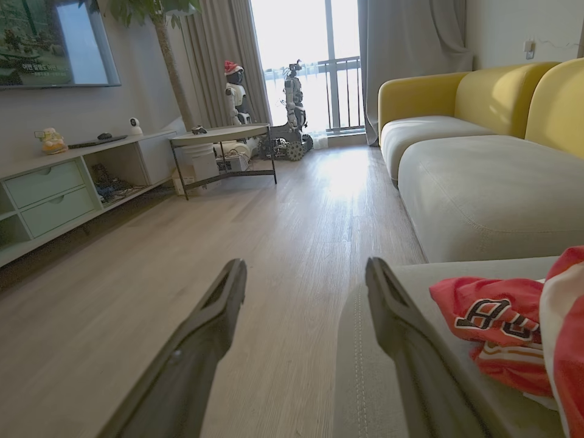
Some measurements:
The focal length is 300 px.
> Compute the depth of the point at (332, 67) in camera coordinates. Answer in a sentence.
Measured from the camera, the point at (332, 67) is 373 cm away.
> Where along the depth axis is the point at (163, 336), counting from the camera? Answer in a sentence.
Seen from the camera, the point at (163, 336) lies at a depth of 96 cm.
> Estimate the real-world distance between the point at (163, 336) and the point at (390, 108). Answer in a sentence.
Measured point to point, the point at (163, 336) and the point at (390, 108) are 262 cm apart.
